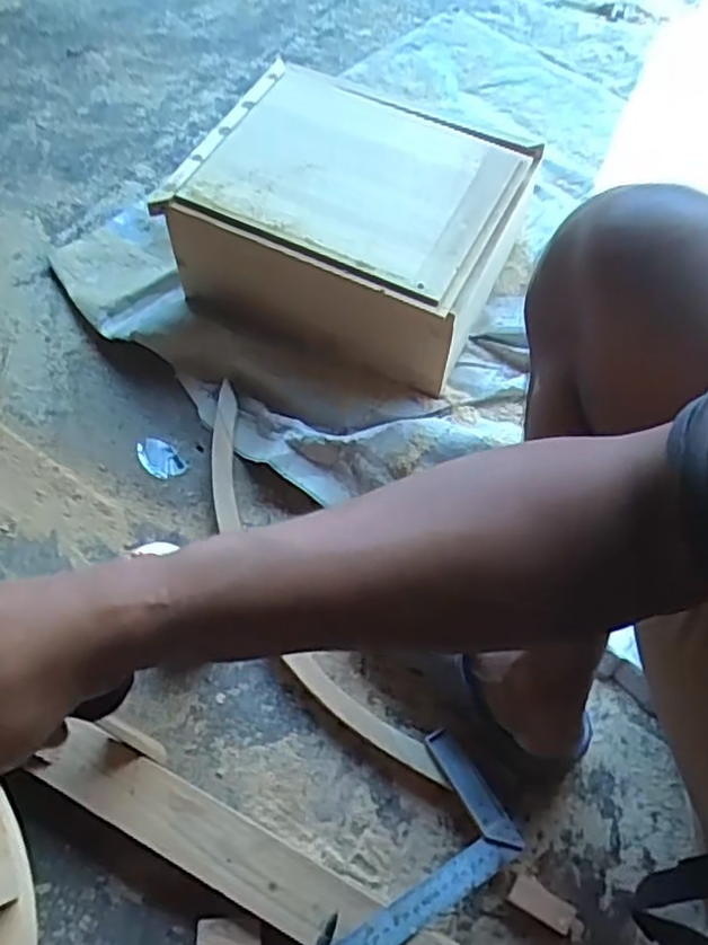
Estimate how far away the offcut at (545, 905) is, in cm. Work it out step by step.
Edge pixels: (512, 884), (573, 923)
Real size ≈ 6.2 cm
Apparent size = sqrt((573 - 512)^2 + (923 - 884)^2) = 72 px
Focal length ≈ 740 px
Depth = focal length * real size / apparent size = 740 * 6.2 / 72 = 63.7 cm
